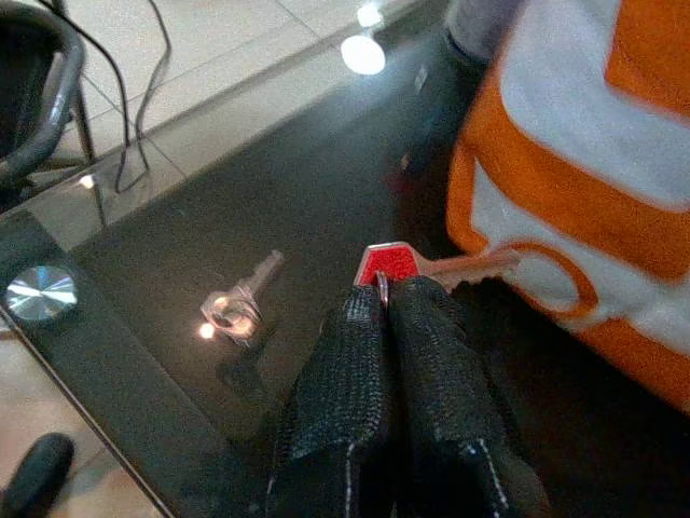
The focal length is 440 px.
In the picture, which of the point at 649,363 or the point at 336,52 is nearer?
the point at 649,363

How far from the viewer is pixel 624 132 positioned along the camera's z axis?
0.163 m

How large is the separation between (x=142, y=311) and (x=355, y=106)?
19.3 centimetres

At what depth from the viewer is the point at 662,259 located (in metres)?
0.175

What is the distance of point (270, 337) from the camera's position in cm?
21.7

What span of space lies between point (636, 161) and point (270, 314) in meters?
0.173

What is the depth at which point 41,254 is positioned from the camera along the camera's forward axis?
0.219 meters

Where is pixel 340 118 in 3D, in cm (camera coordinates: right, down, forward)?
(-0.4, -9.4, 29.6)

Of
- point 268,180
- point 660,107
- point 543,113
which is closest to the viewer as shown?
point 660,107

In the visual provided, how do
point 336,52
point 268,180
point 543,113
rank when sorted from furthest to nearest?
point 336,52
point 268,180
point 543,113

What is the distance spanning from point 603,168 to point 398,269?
122mm

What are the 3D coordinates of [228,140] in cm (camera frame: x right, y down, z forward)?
(-7.5, -7.3, 27.4)

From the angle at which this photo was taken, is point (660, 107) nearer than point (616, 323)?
Yes

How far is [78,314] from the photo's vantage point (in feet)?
0.684

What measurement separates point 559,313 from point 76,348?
0.242 metres

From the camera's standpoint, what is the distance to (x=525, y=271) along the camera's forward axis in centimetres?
22.9

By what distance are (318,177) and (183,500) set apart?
0.599 ft

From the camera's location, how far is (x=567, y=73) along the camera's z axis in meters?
0.174

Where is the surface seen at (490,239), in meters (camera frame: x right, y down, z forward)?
(0.078, -0.009, 0.237)

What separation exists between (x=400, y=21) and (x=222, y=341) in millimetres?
299

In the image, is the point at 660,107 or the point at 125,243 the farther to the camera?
the point at 125,243

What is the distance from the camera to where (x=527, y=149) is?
20.0 centimetres

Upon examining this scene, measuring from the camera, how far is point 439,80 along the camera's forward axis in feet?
1.084
